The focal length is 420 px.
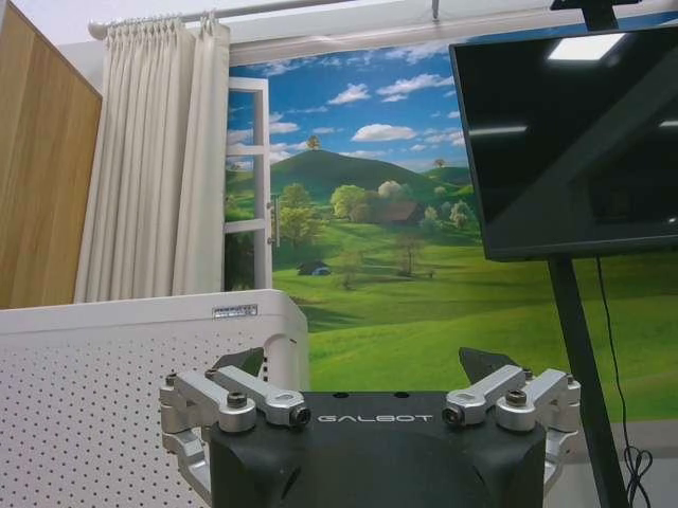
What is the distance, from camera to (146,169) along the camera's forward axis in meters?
1.156

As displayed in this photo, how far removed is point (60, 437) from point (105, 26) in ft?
4.397

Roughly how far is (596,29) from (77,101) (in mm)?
1450

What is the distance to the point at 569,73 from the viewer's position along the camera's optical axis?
99.1cm

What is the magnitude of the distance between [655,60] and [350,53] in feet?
2.802

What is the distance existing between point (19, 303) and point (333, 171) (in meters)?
0.847

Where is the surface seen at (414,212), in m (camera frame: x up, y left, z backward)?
(0.140, -0.213, -1.208)

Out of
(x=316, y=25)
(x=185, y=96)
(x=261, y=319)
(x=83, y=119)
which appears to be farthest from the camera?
(x=316, y=25)

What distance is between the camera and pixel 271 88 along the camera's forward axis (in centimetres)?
137.9

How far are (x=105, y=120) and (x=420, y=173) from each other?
94.0 centimetres

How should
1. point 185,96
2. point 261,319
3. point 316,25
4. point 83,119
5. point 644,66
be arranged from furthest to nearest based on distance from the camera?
point 316,25 > point 185,96 > point 83,119 > point 644,66 > point 261,319

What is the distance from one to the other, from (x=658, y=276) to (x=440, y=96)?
799 millimetres

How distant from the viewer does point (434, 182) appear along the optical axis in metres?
1.229

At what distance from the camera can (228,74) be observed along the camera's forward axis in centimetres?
133.5

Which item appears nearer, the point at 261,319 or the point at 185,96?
the point at 261,319

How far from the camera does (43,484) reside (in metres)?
0.580

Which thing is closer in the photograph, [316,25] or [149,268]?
[149,268]

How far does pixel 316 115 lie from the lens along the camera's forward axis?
52.46 inches

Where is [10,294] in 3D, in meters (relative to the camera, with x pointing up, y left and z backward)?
(-0.071, 0.690, -0.863)

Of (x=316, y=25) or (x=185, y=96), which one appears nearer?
(x=185, y=96)

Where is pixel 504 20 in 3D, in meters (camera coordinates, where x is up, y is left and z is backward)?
(0.801, -0.546, -1.379)

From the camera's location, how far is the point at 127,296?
1.043 m

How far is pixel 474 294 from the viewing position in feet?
3.691
